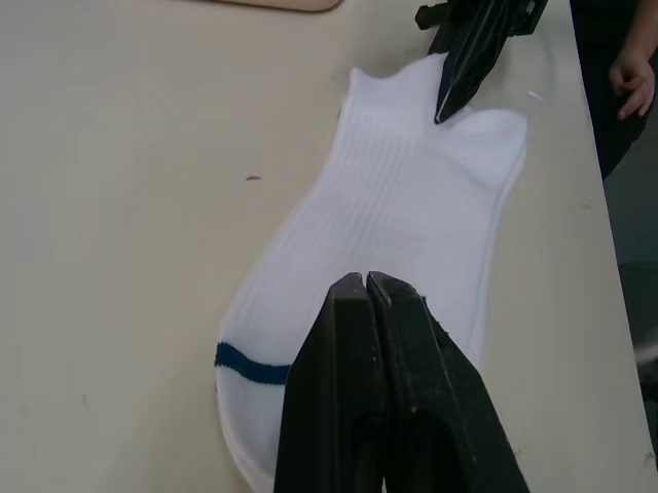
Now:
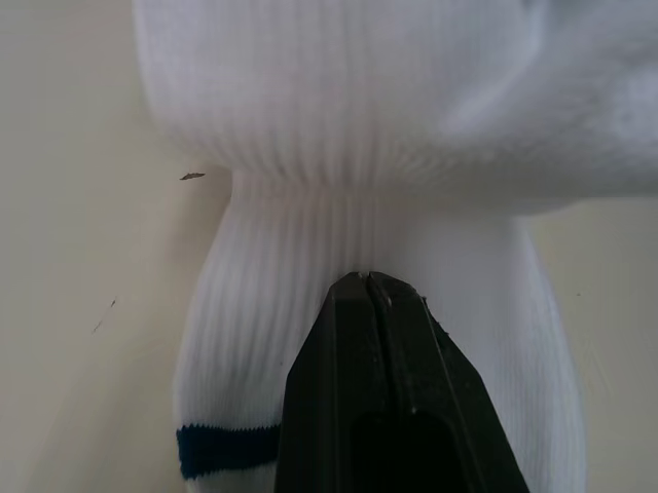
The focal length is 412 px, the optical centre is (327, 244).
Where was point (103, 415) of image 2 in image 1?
[200, 293]
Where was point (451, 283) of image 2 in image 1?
[408, 248]
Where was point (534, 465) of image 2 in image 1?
hidden
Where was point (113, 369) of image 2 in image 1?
[208, 271]
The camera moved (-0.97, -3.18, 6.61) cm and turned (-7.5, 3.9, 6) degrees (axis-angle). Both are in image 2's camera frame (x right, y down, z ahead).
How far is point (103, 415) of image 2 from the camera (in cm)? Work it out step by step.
Match in image 1: (200, 293)
Lens distortion: small
With the camera's turn undone = (200, 293) rotated by (7.5, -3.9, -6) degrees = (173, 254)
Shift in y = 254 - 415 = -161 px
Pixels from centre = 254 - 244 = 10 px
Depth = (focal length * move down - pixels from centre * move ahead) / shift = (412 * (-3.18) - 10 * 6.61) / (-161) = (-1310.16 - 66.1) / (-161) = -1376.26 / (-161) = 8.5 cm
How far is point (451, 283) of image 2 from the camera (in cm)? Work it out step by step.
Match in image 1: (408, 248)
Lens distortion: small
With the camera's turn undone = (408, 248) rotated by (7.5, -3.9, -6) degrees = (377, 187)
Shift in y = 187 - 283 = -96 px
Pixels from centre = 187 - 244 = -57 px
Depth = (focal length * move down - pixels from centre * move ahead) / shift = (412 * (-3.18) - (-57) * 6.61) / (-96) = (-1310.16 - (-376.77)) / (-96) = -933.39 / (-96) = 9.7 cm
